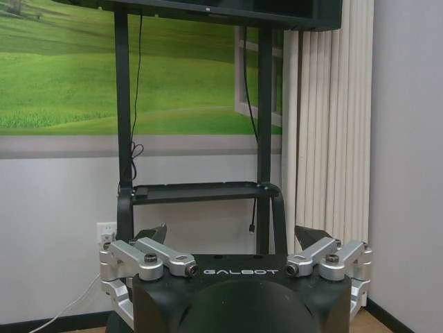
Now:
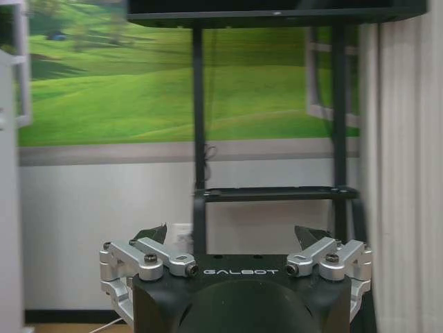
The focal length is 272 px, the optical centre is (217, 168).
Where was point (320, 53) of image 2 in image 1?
[248, 52]
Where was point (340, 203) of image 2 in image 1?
[263, 201]
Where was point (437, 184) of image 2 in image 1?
[341, 180]
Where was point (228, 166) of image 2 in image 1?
[155, 161]
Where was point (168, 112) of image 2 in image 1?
[88, 101]
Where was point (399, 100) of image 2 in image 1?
[315, 105]
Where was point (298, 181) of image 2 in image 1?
[226, 176]
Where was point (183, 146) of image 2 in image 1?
[106, 139]
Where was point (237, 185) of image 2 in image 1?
[166, 181]
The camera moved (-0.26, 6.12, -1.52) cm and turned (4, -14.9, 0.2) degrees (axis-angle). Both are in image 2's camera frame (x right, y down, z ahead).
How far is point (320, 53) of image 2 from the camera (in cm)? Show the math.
Same point in image 1: (248, 52)
Lens distortion: small
Without the rotation = (248, 52) rotated by (-4, 14.9, -0.2) degrees = (321, 67)
Disparity in y = 67 - 53 = 14 px
Pixels from centre = 67 - 168 = -101 px
Depth = (focal length * move down - pixels from centre * move ahead) / disparity = (272 * 6.12 - (-101) * (-1.52)) / 14 = (1664.64 - 153.52) / 14 = 1511.12 / 14 = 107.9 cm
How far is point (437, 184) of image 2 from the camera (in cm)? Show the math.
Same point in image 1: (341, 180)
Lens distortion: small
Without the rotation = (341, 180) rotated by (-4, 14.9, -0.2) degrees = (442, 202)
Disparity in y = 202 - 184 = 18 px
Pixels from centre = 202 - 168 = 34 px
Depth = (focal length * move down - pixels from centre * move ahead) / disparity = (272 * 6.12 - 34 * (-1.52)) / 18 = (1664.64 - (-51.68)) / 18 = 1716.32 / 18 = 95.4 cm
